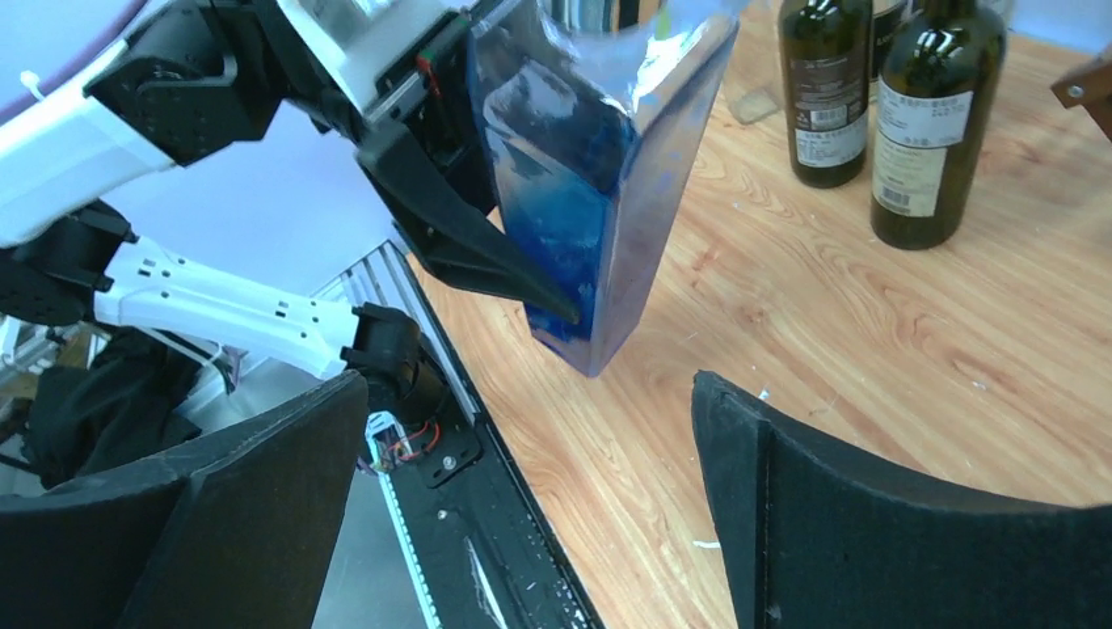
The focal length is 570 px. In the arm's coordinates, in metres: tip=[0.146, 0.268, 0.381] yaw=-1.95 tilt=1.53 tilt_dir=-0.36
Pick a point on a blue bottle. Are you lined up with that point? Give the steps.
Blue bottle: pixel (592, 91)
Spot straight below the gripper: (724, 616)
Offset right in the image ≈ 0.032 m (measured parallel to the ground, though from here the point appears left of the landing spot)
Offset up in the image ≈ 0.073 m
Image right, in the arm's axes = (cos(yaw), sin(yaw)) = (cos(-1.95), sin(-1.95)) = (-0.370, -0.929)
Image up, in the arm's axes = (-sin(yaw), cos(yaw)) = (0.929, -0.370)
Move = offset right × image right + offset up × image up = 0.032 × (-0.370, -0.929) + 0.073 × (0.929, -0.370) = (0.056, -0.057) m
Target = tip + move = (0.146, 0.268) + (0.056, -0.057) = (0.202, 0.211) m
Distance to move = √(0.056² + (-0.057)²) = 0.080 m
Lined up (within 0.02 m)? 0.080 ≥ 0.02, so no
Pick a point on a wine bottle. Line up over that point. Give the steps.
Wine bottle: pixel (939, 75)
Spot straight below the gripper: (724, 616)
Offset right in the image ≈ 0.223 m
Offset up in the image ≈ 0.283 m
Image right, in the arm's axes = (cos(yaw), sin(yaw)) = (cos(-1.95), sin(-1.95)) = (-0.370, -0.929)
Image up, in the arm's axes = (-sin(yaw), cos(yaw)) = (0.929, -0.370)
Move = offset right × image right + offset up × image up = 0.223 × (-0.370, -0.929) + 0.283 × (0.929, -0.370) = (0.180, -0.312) m
Target = tip + move = (0.146, 0.268) + (0.180, -0.312) = (0.326, -0.044) m
Distance to move = √(0.180² + (-0.312)²) = 0.360 m
Already lined up (within 0.02 m)? 0.360 ≥ 0.02, so no
